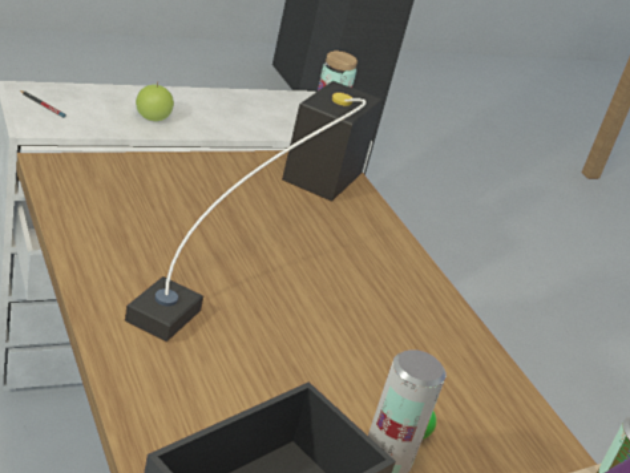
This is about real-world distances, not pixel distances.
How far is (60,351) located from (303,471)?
1.026 metres

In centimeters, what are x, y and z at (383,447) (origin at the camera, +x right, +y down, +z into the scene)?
(6.9, 21.1, 98.9)

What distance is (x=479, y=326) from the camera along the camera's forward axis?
4.175 feet

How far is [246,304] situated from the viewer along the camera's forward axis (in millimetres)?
1203

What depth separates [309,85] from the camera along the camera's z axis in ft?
7.155

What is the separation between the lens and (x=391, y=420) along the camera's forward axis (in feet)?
3.184

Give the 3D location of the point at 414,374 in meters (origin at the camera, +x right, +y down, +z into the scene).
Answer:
(0.095, 0.132, 0.946)

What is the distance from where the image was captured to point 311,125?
141.5 centimetres

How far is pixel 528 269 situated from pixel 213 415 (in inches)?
72.31

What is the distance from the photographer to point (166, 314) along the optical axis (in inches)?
43.81

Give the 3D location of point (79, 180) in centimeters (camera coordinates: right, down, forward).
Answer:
(-32.5, -7.8, 135.7)

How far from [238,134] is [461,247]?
3.670 feet

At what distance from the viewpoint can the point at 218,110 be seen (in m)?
1.860

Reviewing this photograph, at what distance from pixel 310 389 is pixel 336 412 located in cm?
3.8

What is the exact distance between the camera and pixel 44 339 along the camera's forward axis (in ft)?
6.123

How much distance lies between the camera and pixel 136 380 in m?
1.051
